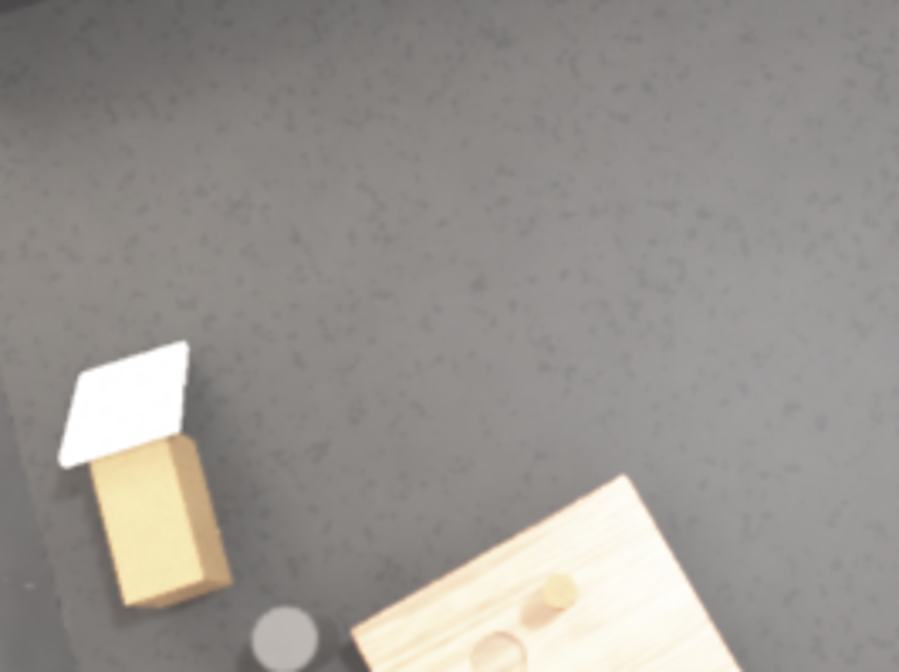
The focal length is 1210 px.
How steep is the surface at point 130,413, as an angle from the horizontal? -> about 46°
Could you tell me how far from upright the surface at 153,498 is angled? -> about 90°
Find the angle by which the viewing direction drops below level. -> about 75°
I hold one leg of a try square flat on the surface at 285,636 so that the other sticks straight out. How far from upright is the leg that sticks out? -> about 0°
